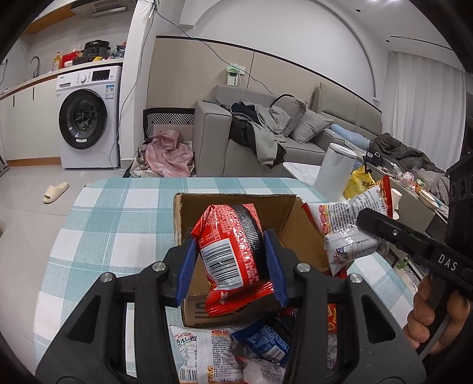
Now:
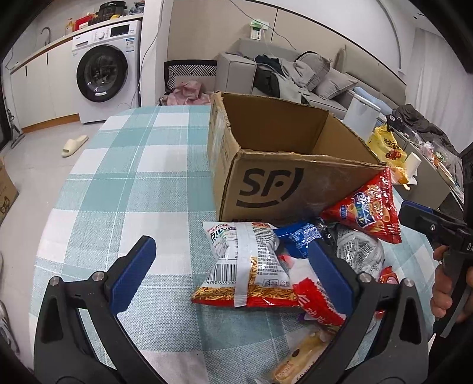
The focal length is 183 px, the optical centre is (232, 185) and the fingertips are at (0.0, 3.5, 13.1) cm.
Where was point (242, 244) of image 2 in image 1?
[200, 355]
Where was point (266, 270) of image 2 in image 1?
[221, 373]
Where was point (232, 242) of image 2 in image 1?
[192, 354]
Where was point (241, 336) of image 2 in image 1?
out of view
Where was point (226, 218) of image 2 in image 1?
[189, 324]
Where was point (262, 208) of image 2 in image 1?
[220, 318]
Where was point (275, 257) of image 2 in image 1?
[231, 359]
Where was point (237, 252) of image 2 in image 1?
[196, 362]
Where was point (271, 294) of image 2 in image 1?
out of view
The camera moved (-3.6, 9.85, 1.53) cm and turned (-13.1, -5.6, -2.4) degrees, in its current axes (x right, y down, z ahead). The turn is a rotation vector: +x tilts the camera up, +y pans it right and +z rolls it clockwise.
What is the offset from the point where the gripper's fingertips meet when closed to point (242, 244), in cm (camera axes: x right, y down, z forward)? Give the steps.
In image 1: (200, 355)
Lens distortion: too large to triangulate
Depth by eye ~ 15.7 cm
Right of the camera = (x - centre x) * depth / focal length = (242 - 232) * 15.7 / 183 = 0.9 cm
Down from the camera = (y - centre y) * depth / focal length = (244 - 185) * 15.7 / 183 = 5.1 cm
Offset = (right, down, depth) - fingertips = (0.9, 5.1, 15.7) - (0.0, 3.5, 13.1) = (0.9, 1.6, 2.6) cm
If I closed now, would that point be between the fingertips? no
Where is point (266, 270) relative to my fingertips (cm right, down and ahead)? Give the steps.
In image 1: (221, 373)
Lens distortion: too large to triangulate
Depth by eye ~ 14.3 cm
Right of the camera ~ 3.0 cm
Down from the camera ~ 7.4 cm
Offset = (right, down, depth) - fingertips = (3.0, 7.4, 14.3) - (0.0, 3.5, 13.1) = (3.0, 3.9, 1.2) cm
If I closed now, would that point be between the fingertips? no
